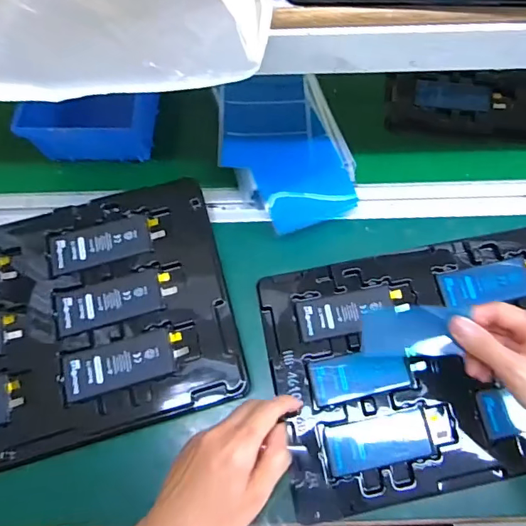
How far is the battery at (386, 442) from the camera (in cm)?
42.6
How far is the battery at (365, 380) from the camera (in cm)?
45.3
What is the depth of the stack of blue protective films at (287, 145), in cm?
50.8
